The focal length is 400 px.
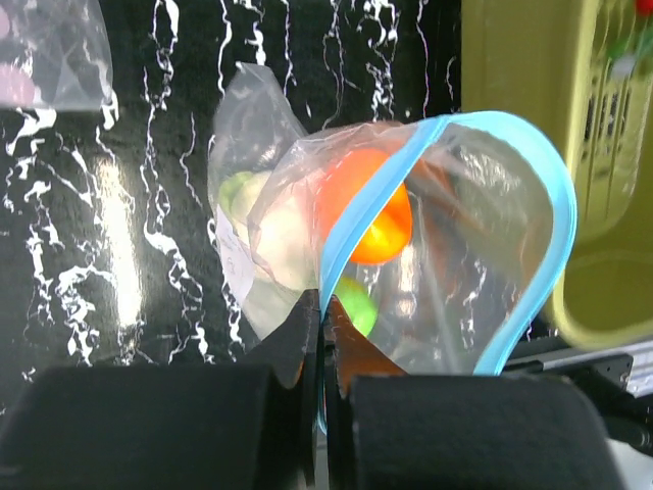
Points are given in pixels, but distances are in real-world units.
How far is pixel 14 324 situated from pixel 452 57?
47.6cm

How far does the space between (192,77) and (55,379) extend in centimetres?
34.8

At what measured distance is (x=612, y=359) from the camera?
23.27 inches

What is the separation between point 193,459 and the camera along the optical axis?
0.099 ft

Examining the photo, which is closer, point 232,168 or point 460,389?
point 460,389

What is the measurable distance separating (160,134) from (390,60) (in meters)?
0.222

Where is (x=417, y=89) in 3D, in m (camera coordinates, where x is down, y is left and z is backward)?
(-0.159, -0.089, -0.394)

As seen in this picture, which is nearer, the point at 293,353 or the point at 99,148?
the point at 293,353

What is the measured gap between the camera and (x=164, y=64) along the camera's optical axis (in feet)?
1.063

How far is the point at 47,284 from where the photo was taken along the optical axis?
34.2cm

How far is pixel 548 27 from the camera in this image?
281 millimetres

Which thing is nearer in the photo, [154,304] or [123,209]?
[123,209]

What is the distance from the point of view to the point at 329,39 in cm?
35.7

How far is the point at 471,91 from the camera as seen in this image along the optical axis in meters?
0.383

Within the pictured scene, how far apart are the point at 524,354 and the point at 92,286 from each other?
534mm

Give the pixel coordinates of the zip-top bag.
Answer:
(469, 265)

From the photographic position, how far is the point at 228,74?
1.116 feet

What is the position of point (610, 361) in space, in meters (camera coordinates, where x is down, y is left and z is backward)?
(0.169, -0.423, -0.589)
